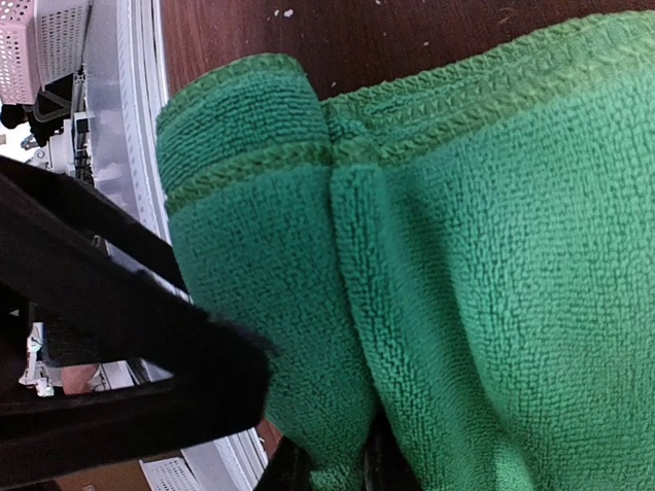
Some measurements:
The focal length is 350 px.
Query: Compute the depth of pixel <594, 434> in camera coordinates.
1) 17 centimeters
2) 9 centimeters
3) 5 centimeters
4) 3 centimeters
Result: 3)
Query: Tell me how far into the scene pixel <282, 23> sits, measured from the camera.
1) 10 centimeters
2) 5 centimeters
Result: 1)
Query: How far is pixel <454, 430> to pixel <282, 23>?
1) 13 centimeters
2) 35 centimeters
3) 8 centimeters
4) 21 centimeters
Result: 1)
